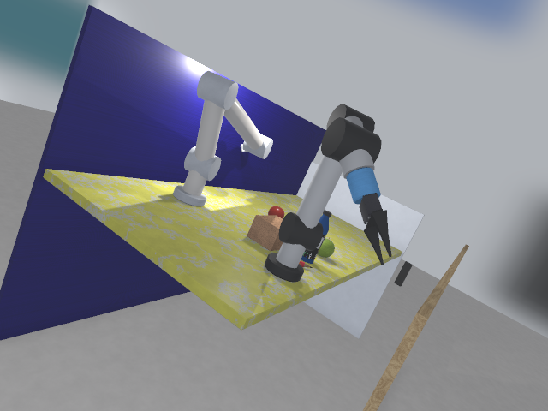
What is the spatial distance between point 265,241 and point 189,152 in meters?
0.438

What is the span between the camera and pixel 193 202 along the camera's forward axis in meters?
1.472

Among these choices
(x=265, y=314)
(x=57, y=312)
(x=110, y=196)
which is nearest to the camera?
(x=265, y=314)

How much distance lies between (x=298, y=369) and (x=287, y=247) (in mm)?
1028

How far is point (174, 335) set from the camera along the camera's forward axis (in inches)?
70.02

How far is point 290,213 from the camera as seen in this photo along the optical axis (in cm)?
116.9

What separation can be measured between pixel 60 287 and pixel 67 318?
0.173 metres

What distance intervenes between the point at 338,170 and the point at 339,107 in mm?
176

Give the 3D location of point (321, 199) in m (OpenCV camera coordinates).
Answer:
(0.136, -0.016, 1.130)

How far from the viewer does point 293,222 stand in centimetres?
113.6

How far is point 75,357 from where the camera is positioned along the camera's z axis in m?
1.417

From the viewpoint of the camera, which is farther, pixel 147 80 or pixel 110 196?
pixel 147 80

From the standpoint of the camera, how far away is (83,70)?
3.797 feet

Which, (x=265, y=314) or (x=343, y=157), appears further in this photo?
(x=265, y=314)

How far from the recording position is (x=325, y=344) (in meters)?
2.293

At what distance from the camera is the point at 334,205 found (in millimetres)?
2650

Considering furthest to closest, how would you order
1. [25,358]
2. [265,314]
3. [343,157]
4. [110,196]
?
[25,358] → [110,196] → [265,314] → [343,157]

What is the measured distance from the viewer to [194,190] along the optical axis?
4.872ft

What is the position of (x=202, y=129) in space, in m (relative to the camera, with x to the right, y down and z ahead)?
(-0.251, -0.266, 1.384)

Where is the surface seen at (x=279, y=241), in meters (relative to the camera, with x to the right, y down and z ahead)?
(0.019, 0.127, 1.382)

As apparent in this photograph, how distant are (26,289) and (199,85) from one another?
2.969 ft

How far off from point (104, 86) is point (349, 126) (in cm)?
81.8

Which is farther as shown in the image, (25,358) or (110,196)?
(25,358)
